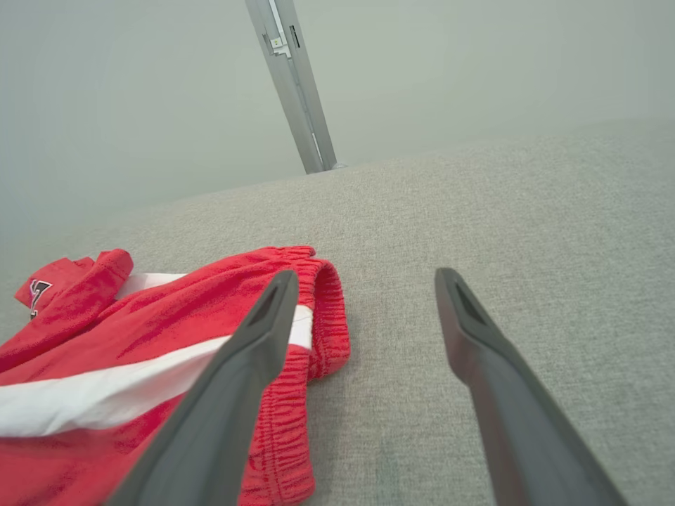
The estimated depth of point (202, 161) from the camera is 0.76 meters.
The camera sees point (522, 308) at a depth of 0.19 meters.
Point (559, 284) and point (169, 47) are 0.73 meters apart.
Measured in 3D, the distance from point (522, 308) to point (240, 407) is 0.17 meters.
